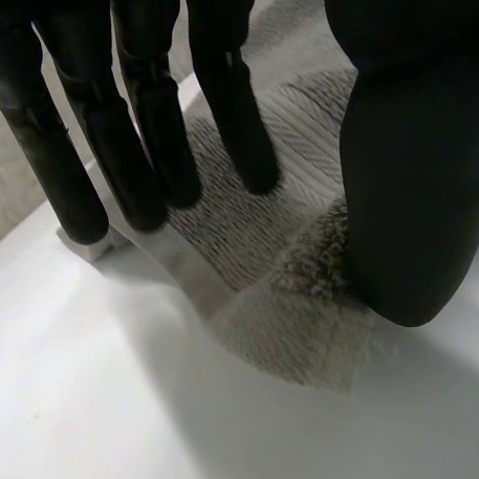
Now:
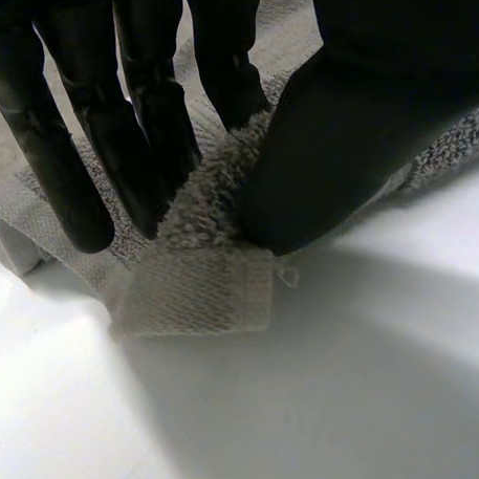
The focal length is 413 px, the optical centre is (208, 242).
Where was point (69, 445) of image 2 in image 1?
[157, 423]
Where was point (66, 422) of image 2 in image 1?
[152, 402]
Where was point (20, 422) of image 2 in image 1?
[105, 399]
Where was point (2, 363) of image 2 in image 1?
[81, 343]
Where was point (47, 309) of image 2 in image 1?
[121, 294]
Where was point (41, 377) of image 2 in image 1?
[122, 358]
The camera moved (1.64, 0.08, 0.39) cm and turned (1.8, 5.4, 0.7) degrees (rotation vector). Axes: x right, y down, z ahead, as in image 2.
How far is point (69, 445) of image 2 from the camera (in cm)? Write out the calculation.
In image 1: (157, 423)
Lens distortion: small
Corrected for the turn = (157, 423) rotated by (-1.8, -5.4, -0.7) degrees = (118, 443)
Disparity in x = 118 − 69 = 49 px
Pixels from centre = 118 − 208 = -90 px
Depth = (focal length × move right − pixels from centre × move ahead) / disparity = (413 × 1.64 − (-90) × 0.39) / 49 = (677.32 − (-35.1)) / 49 = 712.42 / 49 = 14.5 cm
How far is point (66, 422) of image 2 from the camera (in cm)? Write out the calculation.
In image 1: (152, 402)
Lens distortion: small
Corrected for the turn = (152, 402) rotated by (-1.8, -5.4, -0.7) degrees = (113, 421)
Disparity in x = 113 − 66 = 47 px
Pixels from centre = 113 − 208 = -95 px
Depth = (focal length × move right − pixels from centre × move ahead) / disparity = (413 × 1.64 − (-95) × 0.39) / 47 = (677.32 − (-37.05)) / 47 = 714.37 / 47 = 15.2 cm
